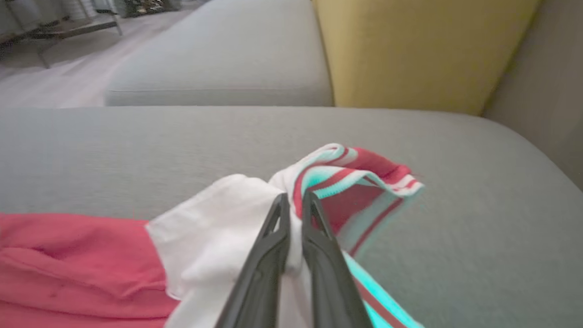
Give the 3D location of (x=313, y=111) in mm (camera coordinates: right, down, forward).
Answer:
(35, -84, 404)

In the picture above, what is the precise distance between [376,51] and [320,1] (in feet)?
2.388

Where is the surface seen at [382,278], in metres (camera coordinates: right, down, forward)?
(0.075, 0.094, 0.195)

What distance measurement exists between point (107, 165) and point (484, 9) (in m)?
0.595

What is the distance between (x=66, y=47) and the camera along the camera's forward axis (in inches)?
77.29

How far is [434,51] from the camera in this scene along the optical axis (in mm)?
436

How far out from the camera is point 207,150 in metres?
0.316

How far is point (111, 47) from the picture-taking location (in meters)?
1.918

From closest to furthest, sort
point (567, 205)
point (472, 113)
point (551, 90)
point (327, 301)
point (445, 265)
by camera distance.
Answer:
1. point (327, 301)
2. point (445, 265)
3. point (567, 205)
4. point (551, 90)
5. point (472, 113)

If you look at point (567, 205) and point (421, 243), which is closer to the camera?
point (421, 243)

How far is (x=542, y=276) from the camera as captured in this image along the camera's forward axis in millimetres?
193

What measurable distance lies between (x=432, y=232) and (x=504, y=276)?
6.4 centimetres

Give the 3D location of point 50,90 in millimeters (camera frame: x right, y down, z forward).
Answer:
(-1370, -419, 1376)

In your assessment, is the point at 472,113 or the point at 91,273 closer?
the point at 91,273

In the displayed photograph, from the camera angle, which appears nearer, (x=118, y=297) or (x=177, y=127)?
(x=118, y=297)

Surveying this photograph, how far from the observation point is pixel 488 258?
20.7 cm

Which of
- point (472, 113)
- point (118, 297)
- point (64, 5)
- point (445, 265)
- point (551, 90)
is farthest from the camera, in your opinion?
point (64, 5)

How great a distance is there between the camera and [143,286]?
175mm

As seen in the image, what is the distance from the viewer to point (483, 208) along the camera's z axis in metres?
0.248

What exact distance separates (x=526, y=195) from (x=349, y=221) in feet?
0.873

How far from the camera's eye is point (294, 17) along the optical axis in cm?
94.4

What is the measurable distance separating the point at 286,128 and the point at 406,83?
0.278 meters

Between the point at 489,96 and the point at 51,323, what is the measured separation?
0.720 metres
